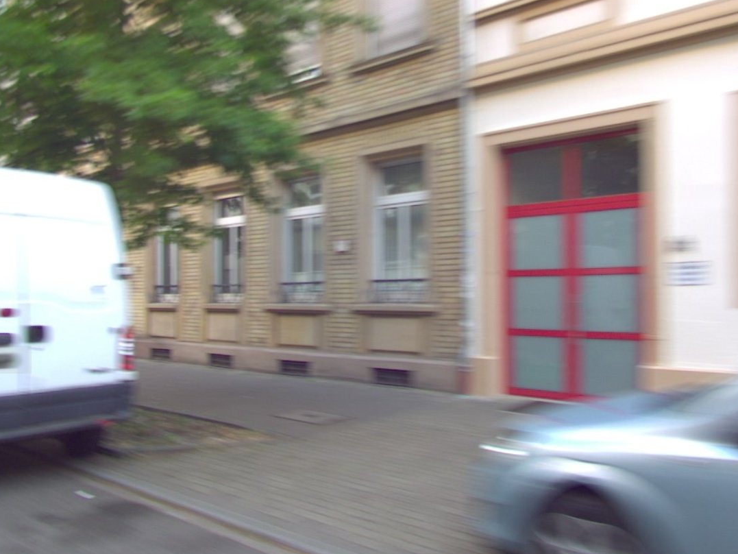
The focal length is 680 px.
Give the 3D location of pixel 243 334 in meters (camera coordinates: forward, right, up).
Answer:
(12.31, -2.26, -1.01)

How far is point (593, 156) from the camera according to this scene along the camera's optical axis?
11436mm

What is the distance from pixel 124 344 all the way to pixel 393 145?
5419 mm

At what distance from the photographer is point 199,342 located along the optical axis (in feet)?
43.0

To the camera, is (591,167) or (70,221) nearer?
(70,221)

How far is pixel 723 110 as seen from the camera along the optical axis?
23.4ft

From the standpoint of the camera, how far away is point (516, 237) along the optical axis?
352 inches

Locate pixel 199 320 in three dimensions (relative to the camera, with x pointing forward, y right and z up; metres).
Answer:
(13.17, -3.26, -0.81)

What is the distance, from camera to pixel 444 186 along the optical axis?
9.38 meters

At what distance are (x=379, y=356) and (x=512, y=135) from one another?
3645 millimetres

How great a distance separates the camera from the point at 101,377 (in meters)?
5.76

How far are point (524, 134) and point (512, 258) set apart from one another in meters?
1.54

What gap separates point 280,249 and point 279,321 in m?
1.21

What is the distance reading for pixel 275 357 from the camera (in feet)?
38.3

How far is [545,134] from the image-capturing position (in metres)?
8.42

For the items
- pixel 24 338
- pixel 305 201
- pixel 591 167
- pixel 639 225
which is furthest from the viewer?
pixel 305 201

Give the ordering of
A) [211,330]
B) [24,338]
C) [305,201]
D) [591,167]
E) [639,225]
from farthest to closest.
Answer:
[211,330]
[305,201]
[591,167]
[639,225]
[24,338]

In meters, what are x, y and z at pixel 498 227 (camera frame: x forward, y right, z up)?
(8.96, 1.70, 0.63)

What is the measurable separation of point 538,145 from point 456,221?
1.48 metres

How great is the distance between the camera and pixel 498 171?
353 inches

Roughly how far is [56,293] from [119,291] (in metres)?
0.56

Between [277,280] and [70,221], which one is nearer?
[70,221]

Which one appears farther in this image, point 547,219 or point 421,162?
point 421,162
